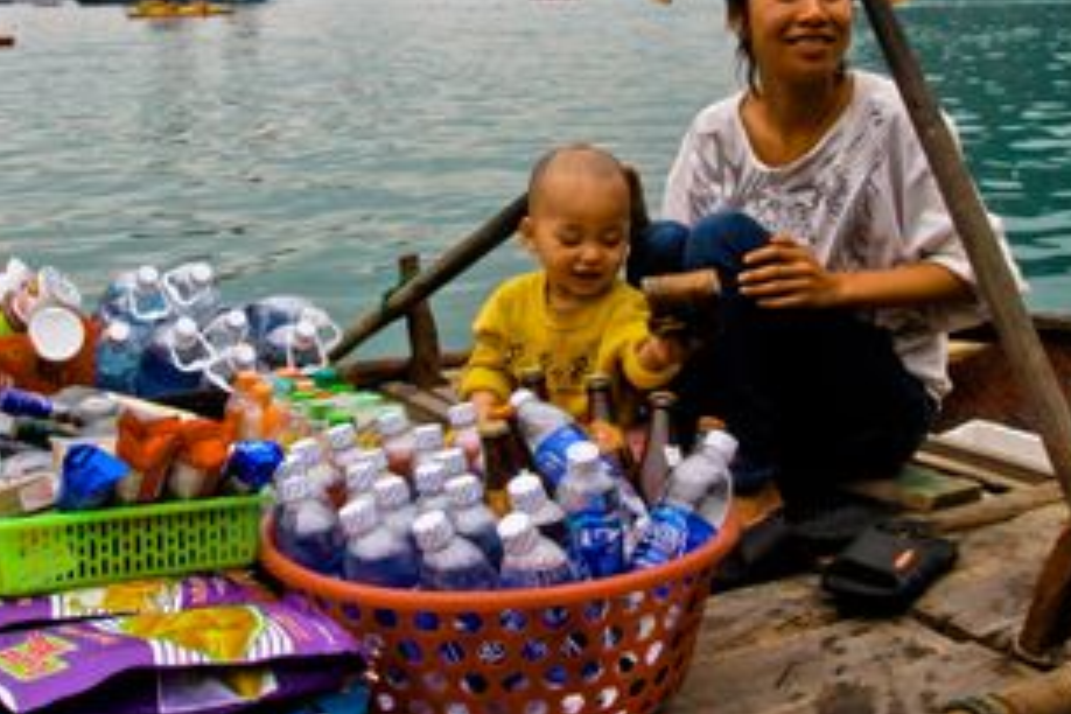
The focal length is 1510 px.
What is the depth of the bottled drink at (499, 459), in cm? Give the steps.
Opposite edges: (494, 418), (505, 510)
Physical size ~ 15.2 cm
Size in the image = sqrt((505 - 494)**2 + (510 - 418)**2) = 93 px
Depth = focal length * physical size / size in the image = 1510 * 15.2 / 93 = 246.8 cm
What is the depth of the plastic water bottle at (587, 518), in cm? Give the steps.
Opposite edges: (579, 444), (607, 577)
Physical size ~ 19.5 cm
Size in the image = sqrt((607 - 579)**2 + (577 - 444)**2) = 136 px
Depth = focal length * physical size / size in the image = 1510 * 19.5 / 136 = 216.5 cm
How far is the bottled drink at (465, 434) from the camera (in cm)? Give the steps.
Opposite edges: (463, 401), (477, 473)
Physical size ~ 12.5 cm
Size in the image = sqrt((477 - 463)**2 + (473 - 401)**2) = 73 px
Depth = focal length * physical size / size in the image = 1510 * 12.5 / 73 = 258.6 cm
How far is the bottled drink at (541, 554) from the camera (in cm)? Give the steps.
Opposite edges: (498, 569), (575, 569)
Physical size ~ 10.1 cm
Size in the image = 575 - 498 = 77 px
Depth = focal length * physical size / size in the image = 1510 * 10.1 / 77 = 198.1 cm
